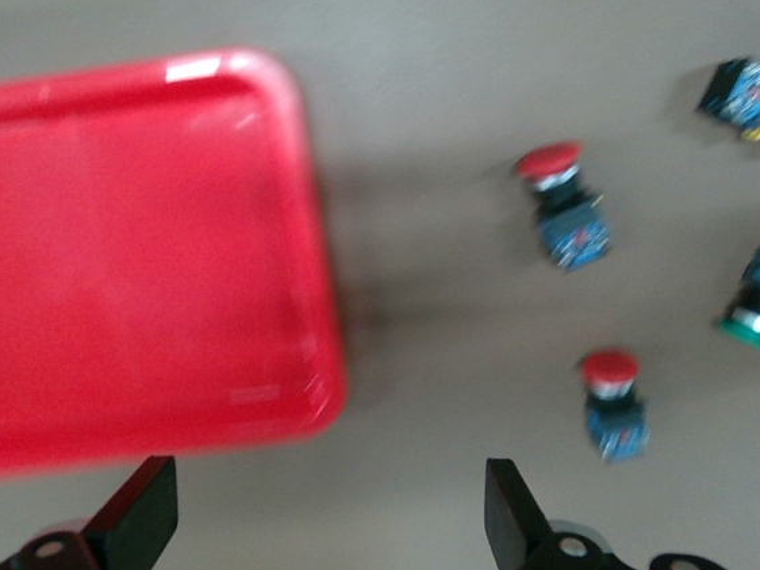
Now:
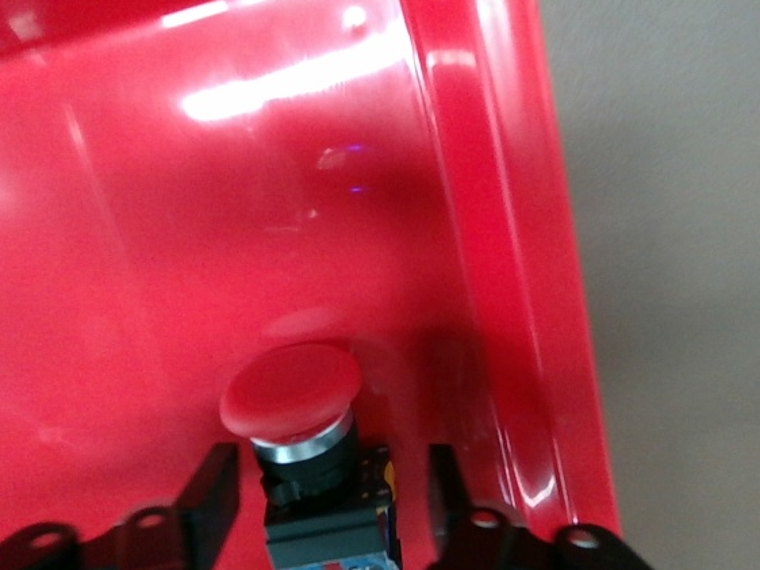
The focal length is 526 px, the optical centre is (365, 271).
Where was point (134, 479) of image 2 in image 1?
[134, 304]
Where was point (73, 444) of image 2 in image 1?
[108, 285]
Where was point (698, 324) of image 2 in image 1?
[383, 256]
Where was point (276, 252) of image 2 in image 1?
[207, 207]
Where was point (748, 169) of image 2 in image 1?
[400, 194]
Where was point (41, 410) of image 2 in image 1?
[95, 268]
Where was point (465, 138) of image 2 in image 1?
[282, 171]
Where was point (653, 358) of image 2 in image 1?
[365, 269]
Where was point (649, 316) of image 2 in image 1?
[362, 250]
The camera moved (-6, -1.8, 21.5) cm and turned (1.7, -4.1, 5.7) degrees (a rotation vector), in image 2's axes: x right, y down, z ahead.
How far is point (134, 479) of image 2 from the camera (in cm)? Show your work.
In image 1: (134, 304)
Lens distortion: small
Without the rotation = (134, 304) rotated by (-1.7, 4.1, -5.7) degrees = (182, 339)
Shift in y = 339 − 479 = -140 px
Pixels from centre = 339 − 271 = 68 px
Depth = (focal length × move down − pixels from centre × move ahead) / shift = (526 × (-1.8) − 68 × 21.5) / (-140) = (-946.8 − 1462) / (-140) = -2408.8 / (-140) = 17.2 cm
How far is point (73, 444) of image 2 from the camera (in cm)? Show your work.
In image 1: (108, 285)
Lens distortion: small
Without the rotation = (108, 285) rotated by (-1.7, 4.1, -5.7) degrees = (156, 323)
Shift in y = 323 − 444 = -121 px
Pixels from centre = 323 − 271 = 52 px
Depth = (focal length × move down − pixels from centre × move ahead) / shift = (526 × (-1.8) − 52 × 21.5) / (-121) = (-946.8 − 1118) / (-121) = -2064.8 / (-121) = 17.1 cm
